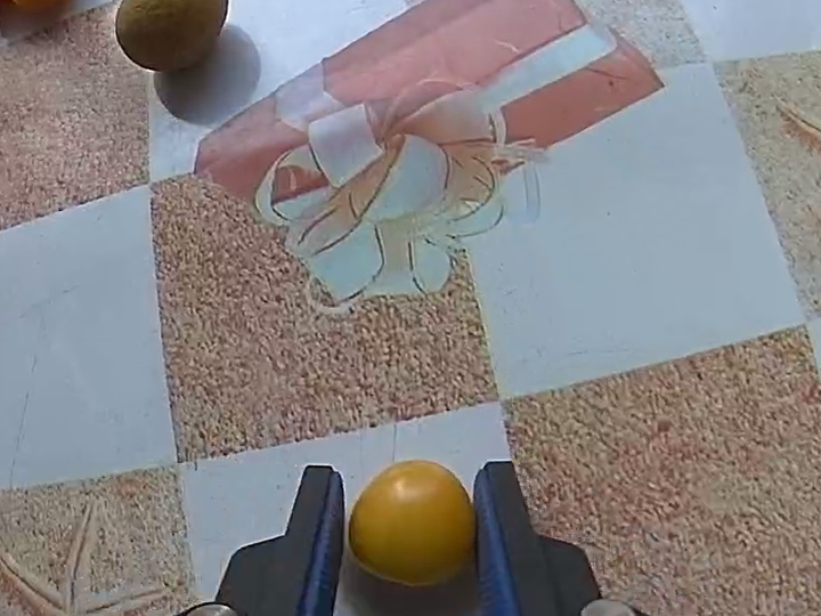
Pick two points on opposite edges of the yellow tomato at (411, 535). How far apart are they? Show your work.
Real size ≈ 2.1 cm
Edges: (411, 461), (411, 584)
Apparent size = 584 - 461 = 123 px
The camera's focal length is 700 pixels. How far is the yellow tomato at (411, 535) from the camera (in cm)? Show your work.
Depth = focal length * real size / apparent size = 700 * 2.1 / 123 = 12.0 cm
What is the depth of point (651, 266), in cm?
13.4
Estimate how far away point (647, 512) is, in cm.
12.3
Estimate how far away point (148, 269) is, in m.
0.147
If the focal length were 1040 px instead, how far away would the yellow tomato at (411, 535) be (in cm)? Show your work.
Depth = focal length * real size / apparent size = 1040 * 2.1 / 123 = 17.8 cm
